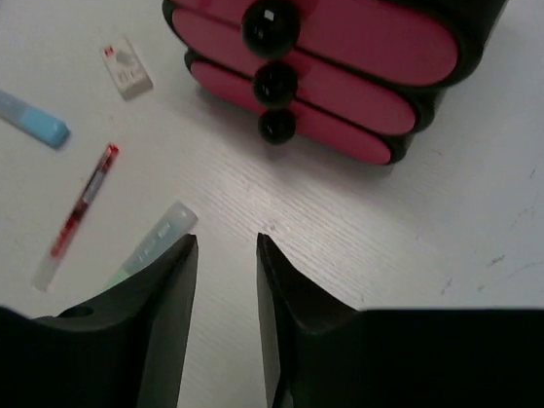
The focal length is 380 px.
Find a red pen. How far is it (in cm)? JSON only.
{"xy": [49, 266], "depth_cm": 33.7}
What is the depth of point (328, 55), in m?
0.21
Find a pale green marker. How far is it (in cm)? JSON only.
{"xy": [178, 220], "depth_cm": 33.0}
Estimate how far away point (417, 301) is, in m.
0.29
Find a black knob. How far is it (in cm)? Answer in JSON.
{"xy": [272, 24], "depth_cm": 18.9}
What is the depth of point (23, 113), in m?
0.36
